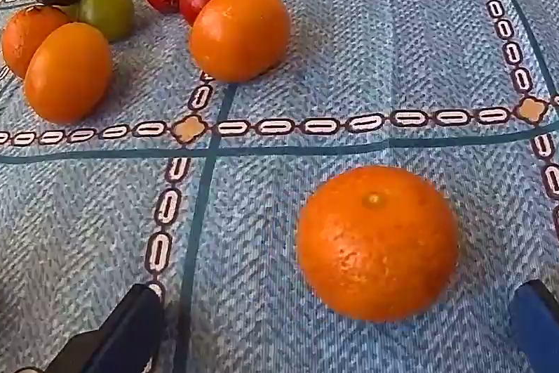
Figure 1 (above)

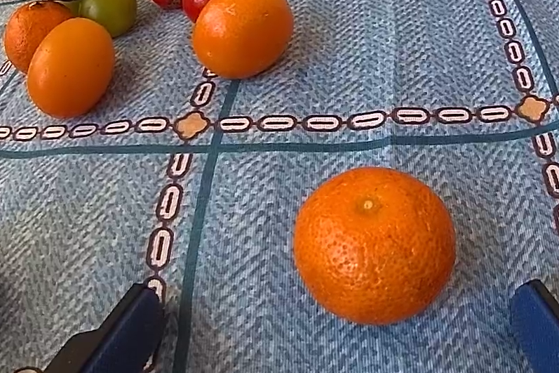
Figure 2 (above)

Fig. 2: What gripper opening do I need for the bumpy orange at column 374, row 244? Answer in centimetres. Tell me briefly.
roughly 3.8 cm

